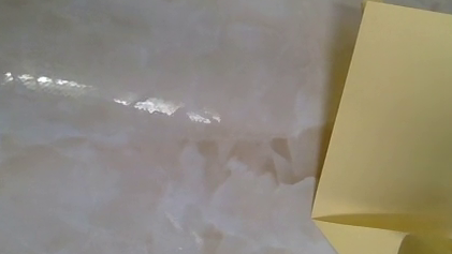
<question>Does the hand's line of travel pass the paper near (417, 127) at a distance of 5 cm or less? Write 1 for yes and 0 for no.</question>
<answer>0</answer>
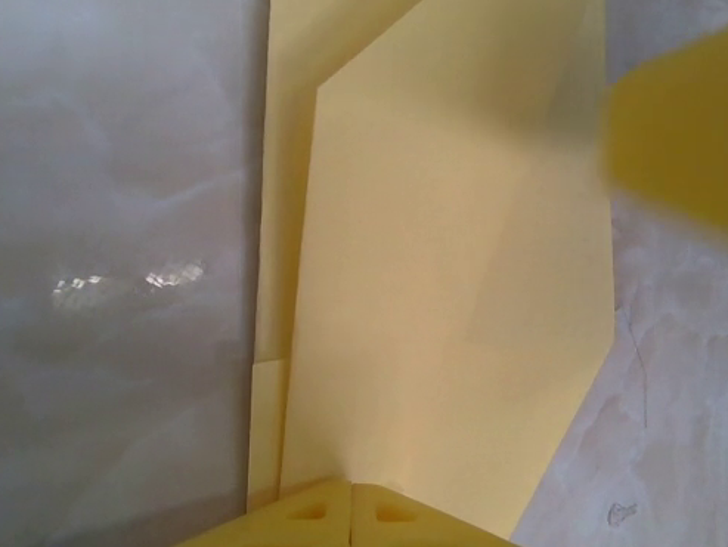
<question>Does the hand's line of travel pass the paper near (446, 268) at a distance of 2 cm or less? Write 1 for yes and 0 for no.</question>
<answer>0</answer>
